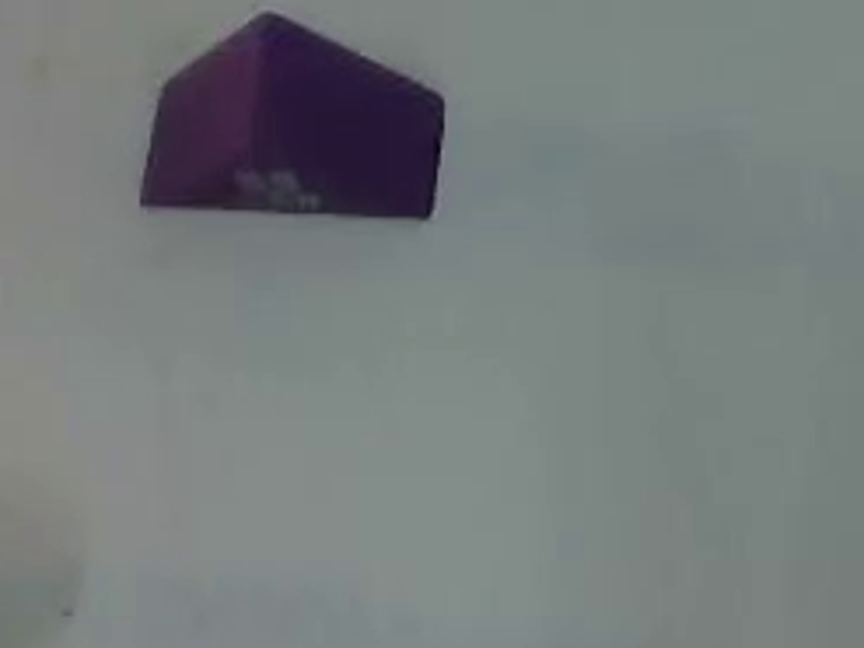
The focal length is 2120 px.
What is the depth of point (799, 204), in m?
0.430
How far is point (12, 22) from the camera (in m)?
0.450
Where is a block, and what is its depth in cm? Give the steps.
Location: (281, 120)
Opposite edges: (159, 109), (442, 121)
Size in pixels = sqrt((442 - 159)**2 + (121 - 109)**2) = 283 px
Actual size ~ 5.7 cm
Distance from the camera = focal length * actual size / size in pixels = 2120 * 5.7 / 283 = 42.7 cm
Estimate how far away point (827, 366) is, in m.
0.416
